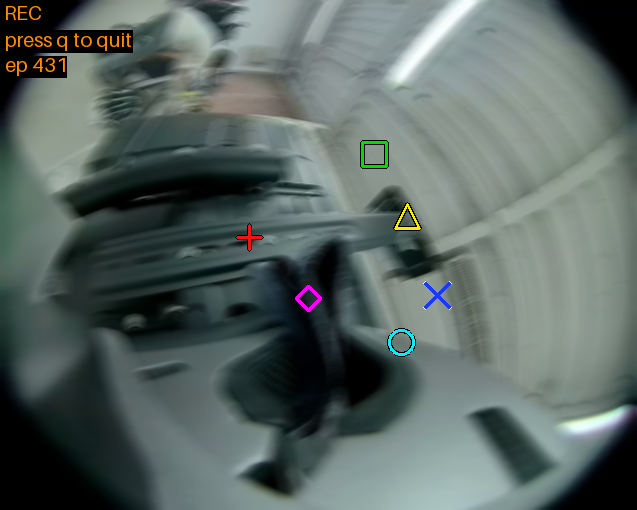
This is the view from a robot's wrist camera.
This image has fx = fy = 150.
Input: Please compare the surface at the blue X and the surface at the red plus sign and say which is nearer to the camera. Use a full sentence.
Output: Comparing the surface at the blue X with the surface at the red plus sign, the nearer to the camera is the surface at the red plus sign.
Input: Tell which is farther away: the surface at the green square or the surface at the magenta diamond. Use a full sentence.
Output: Ranking the surface at the green square and the surface at the magenta diamond by depth, the farther comes out as the surface at the green square.
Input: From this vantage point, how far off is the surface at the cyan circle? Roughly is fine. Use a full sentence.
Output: Along the camera's viewing axis, the surface at the cyan circle is 0.06 m out.
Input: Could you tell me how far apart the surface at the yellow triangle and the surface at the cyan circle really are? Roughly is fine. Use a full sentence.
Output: The surface at the yellow triangle and the surface at the cyan circle sit about 0.34 m from each other.
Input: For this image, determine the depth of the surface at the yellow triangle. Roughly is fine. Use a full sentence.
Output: The picture puts the surface at the yellow triangle at a depth of 0.32 m.
